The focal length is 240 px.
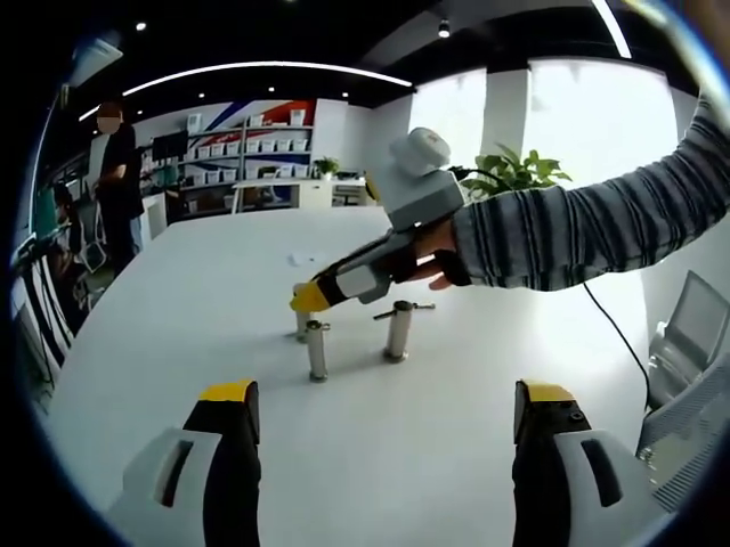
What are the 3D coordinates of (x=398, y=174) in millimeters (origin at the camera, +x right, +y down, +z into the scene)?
(14, -81, 176)

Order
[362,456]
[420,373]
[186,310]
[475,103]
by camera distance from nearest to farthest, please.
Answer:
[362,456] → [420,373] → [186,310] → [475,103]

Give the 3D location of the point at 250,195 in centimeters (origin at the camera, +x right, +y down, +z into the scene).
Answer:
(-251.0, -161.4, 396.9)

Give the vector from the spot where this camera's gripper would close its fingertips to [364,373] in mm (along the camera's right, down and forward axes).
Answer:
(-20, 35, 111)

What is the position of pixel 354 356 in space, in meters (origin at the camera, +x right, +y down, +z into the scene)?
(-0.028, 0.082, 0.248)

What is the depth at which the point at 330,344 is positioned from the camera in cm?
25.9

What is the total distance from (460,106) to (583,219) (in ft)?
12.857

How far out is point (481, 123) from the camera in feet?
8.630

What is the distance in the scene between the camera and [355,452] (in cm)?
14.8

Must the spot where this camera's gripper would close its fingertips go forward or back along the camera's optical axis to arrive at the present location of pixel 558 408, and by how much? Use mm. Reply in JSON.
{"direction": "back", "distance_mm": 52}

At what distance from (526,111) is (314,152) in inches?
173.32

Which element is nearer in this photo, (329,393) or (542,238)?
(542,238)

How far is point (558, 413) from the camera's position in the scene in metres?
0.061

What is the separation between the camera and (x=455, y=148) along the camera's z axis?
315.8cm

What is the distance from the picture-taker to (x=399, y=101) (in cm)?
410.5

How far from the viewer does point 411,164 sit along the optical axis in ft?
0.542

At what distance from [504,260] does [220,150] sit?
222.73 inches

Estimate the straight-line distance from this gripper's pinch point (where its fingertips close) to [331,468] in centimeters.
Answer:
8.9

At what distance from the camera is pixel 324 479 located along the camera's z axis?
0.123 meters

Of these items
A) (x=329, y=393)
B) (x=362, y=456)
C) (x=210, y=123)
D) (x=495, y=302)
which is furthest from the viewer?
(x=210, y=123)

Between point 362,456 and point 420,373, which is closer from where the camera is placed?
point 362,456

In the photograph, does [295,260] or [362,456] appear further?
[295,260]

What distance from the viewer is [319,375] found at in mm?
207

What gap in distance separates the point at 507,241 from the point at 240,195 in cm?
486.1

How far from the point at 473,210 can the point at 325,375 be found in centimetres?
19.4

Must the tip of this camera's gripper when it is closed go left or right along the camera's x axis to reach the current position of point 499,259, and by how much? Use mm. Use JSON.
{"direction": "right", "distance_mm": 87}

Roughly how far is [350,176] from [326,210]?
311.8 centimetres
